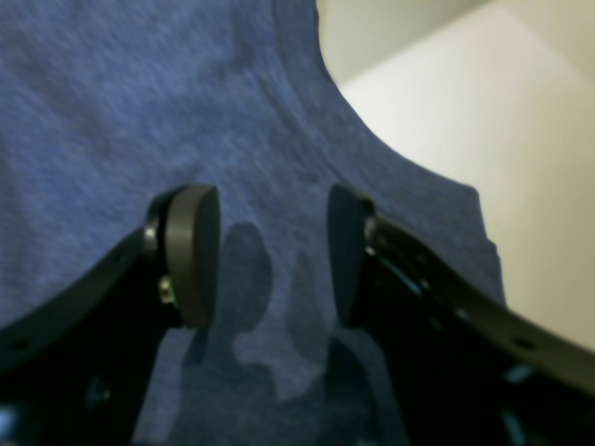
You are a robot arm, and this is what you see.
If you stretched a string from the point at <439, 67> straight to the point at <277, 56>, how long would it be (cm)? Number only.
8.3
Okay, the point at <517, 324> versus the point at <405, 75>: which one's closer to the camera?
point at <517, 324>
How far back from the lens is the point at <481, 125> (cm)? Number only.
17.2
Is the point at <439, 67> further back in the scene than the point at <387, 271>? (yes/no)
Yes.
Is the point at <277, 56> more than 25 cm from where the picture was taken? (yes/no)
No.
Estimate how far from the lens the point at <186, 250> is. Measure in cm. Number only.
8.3
